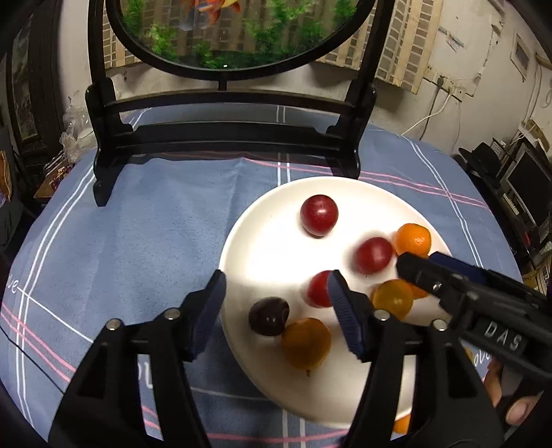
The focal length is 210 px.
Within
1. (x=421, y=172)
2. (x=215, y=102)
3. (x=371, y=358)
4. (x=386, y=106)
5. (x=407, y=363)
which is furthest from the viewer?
(x=386, y=106)

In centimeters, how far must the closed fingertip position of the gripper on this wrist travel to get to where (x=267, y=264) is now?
5.7

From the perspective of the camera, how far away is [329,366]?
0.135 m

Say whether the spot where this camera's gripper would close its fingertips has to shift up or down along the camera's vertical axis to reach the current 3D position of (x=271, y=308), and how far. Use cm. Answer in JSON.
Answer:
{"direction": "down", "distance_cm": 2.7}

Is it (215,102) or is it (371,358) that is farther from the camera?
(215,102)

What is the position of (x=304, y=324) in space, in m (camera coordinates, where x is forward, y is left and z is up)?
(0.129, -0.019, -0.071)

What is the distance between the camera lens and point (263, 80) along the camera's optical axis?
2.445ft

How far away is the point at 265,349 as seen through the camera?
0.134 m

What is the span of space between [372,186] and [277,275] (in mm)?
160

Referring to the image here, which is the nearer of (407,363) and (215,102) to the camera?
(407,363)

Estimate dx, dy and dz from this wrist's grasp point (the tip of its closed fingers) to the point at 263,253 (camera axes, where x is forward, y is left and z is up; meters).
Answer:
(0.059, 0.011, 0.003)

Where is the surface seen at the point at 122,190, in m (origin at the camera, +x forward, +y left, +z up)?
(0.228, 0.205, 0.038)

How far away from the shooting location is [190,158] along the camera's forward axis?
0.279 m

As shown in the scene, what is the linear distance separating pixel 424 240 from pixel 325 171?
0.560ft

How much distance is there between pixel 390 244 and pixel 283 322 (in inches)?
4.49

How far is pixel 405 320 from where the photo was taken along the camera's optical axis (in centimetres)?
16.3

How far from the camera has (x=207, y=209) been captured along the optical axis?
22.0 centimetres

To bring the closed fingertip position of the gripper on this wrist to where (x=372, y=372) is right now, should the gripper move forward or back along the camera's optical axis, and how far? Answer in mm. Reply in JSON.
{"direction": "back", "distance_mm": 84}

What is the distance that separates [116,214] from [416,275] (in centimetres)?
29.9

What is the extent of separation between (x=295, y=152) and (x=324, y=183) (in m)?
0.071

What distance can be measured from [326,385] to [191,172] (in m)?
0.278

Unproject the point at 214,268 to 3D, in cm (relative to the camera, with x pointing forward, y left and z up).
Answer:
(17.9, 5.5, -4.5)

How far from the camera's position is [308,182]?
23.1cm

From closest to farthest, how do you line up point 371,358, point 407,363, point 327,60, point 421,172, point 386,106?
point 371,358
point 407,363
point 421,172
point 327,60
point 386,106

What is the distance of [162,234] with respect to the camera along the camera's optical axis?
0.195 m

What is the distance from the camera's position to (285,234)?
0.686 ft

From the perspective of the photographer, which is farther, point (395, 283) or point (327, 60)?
point (327, 60)
